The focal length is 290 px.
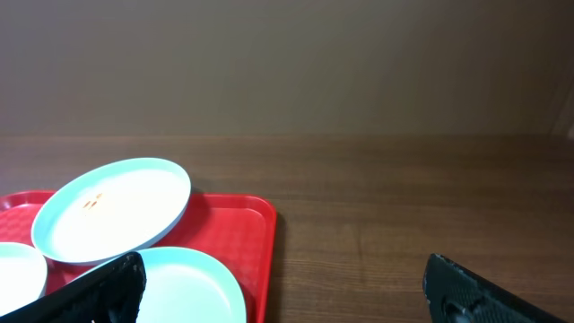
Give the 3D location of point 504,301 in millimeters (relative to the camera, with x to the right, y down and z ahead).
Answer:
(48, 31, 63)

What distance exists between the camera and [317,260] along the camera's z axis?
318 millimetres

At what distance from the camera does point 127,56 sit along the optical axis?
556 millimetres

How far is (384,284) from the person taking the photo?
0.288 m

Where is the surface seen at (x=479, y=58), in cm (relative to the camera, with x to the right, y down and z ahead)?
(34.8, -18.1, 51.5)

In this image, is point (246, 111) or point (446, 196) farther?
point (246, 111)

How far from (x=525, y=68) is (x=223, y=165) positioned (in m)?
0.564

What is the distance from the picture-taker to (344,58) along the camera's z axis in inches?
20.95

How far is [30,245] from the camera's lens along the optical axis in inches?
13.63

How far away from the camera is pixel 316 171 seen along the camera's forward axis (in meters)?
0.482

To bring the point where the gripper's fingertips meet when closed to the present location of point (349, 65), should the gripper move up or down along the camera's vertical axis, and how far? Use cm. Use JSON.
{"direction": "up", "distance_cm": 21.0}

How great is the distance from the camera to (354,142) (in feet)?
1.883

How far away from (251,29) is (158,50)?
0.184m

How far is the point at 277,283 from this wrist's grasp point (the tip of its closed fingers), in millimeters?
219

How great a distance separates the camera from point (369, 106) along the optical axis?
0.572 m

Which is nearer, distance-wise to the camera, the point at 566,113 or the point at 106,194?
the point at 106,194

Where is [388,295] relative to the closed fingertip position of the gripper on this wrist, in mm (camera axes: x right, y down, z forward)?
(100, 95, 183)

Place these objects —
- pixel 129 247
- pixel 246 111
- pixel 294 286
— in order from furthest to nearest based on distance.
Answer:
pixel 246 111 > pixel 129 247 > pixel 294 286

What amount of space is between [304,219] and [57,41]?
57.6cm

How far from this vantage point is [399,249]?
32.8 cm

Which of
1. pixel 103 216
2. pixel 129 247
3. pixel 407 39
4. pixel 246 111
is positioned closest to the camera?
pixel 129 247

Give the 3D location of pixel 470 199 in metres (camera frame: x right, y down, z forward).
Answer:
(0.260, 0.055, 0.403)

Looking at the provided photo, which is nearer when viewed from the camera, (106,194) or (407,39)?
(106,194)

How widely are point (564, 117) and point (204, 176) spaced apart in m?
0.676

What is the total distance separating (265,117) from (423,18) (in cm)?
33.5

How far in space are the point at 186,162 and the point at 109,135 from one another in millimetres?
249

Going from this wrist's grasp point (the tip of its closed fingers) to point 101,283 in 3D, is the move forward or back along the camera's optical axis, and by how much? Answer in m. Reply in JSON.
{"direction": "back", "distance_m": 0.022}
